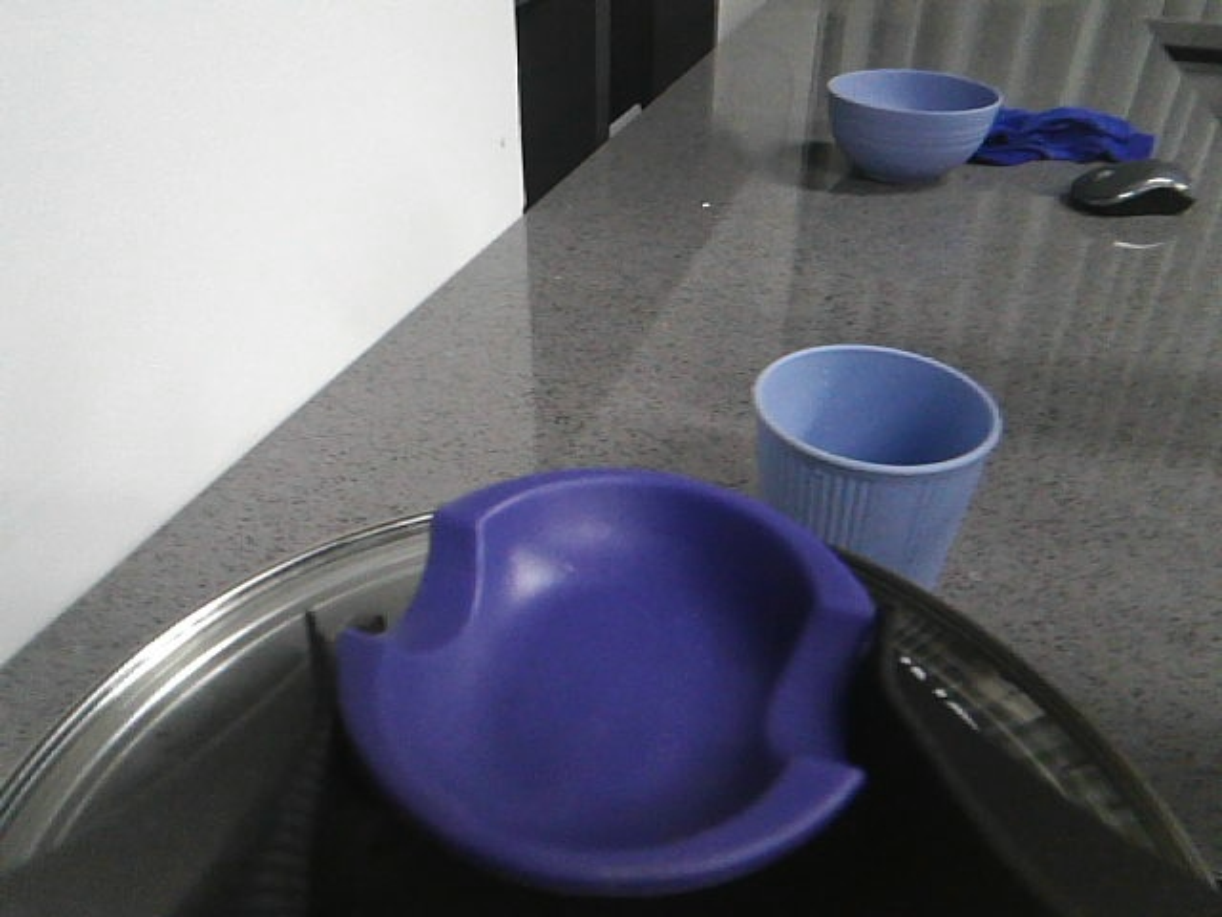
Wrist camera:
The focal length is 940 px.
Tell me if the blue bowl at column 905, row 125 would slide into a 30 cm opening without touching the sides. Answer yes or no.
yes
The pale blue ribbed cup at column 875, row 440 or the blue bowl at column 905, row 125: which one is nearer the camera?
the pale blue ribbed cup
